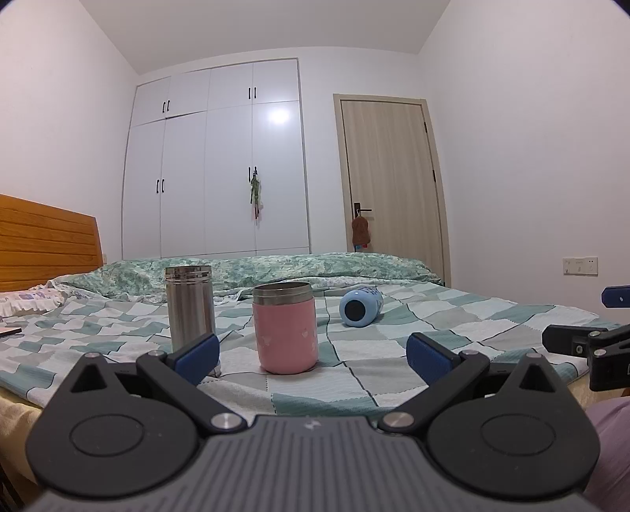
[request] Tell me which of point x=512, y=252 and point x=343, y=248 is more distant from the lens.
[reply] Point x=343, y=248.
[request] How far is point x=204, y=26 from where the picture was taken in feet?
[reply] Roughly 6.3ft.
[request] How far into the scene is point x=158, y=55, counting from the camera in feet?
[reply] Roughly 7.0ft.
[request] If you stretched a string from point x=343, y=248 straight to point x=204, y=26, how long would it be in feet?
[reply] Roughly 8.1ft.
[request] Is the distance from the camera to point x=393, y=489 greater than the distance to point x=134, y=66? Return a boolean.
[reply] False
[request] What's the spatial distance between point x=258, y=211 and point x=393, y=489 in feet?
[reply] Roughly 8.0ft.
[request] At what distance from the camera does point x=258, y=211 appear in feet?
[reply] Roughly 7.8ft.
